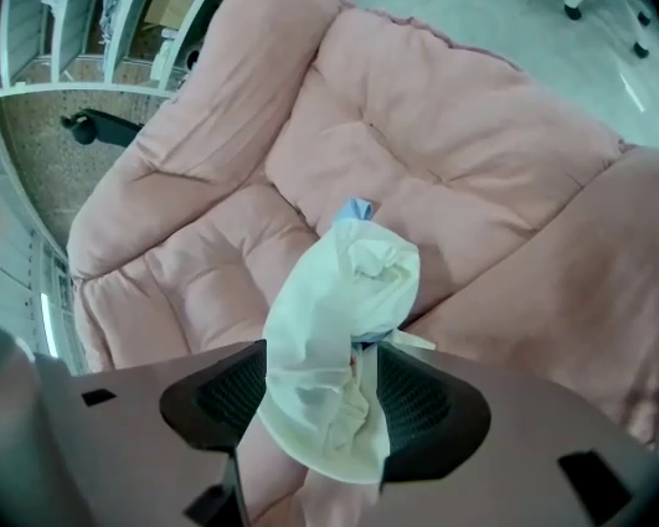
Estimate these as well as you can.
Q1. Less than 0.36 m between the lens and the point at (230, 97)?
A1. yes

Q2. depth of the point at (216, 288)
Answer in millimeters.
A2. Roughly 283 mm from the viewpoint.

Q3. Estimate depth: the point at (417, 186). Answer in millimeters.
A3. 224 mm, roughly.

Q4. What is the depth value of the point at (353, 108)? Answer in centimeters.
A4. Looks like 22.9 cm.

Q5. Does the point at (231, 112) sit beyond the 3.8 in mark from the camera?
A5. yes

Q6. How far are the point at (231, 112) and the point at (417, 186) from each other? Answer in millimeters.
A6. Looks like 292 mm.

